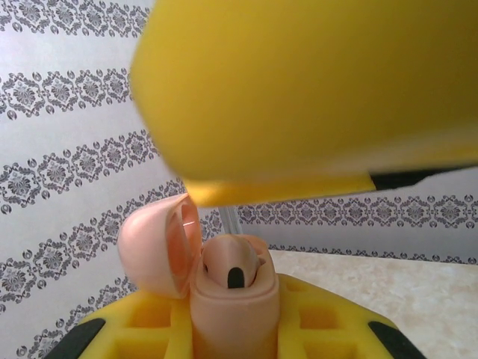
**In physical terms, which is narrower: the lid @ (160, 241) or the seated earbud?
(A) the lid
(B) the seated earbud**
(B) the seated earbud

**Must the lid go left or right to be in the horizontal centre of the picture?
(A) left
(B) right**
(B) right

